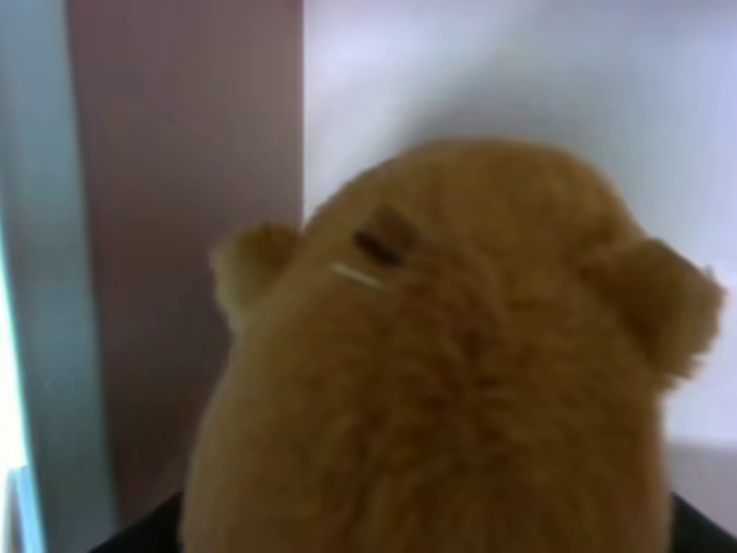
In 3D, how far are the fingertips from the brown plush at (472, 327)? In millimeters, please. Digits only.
44
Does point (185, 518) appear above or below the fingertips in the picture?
below
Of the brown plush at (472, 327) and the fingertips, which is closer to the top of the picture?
the brown plush at (472, 327)
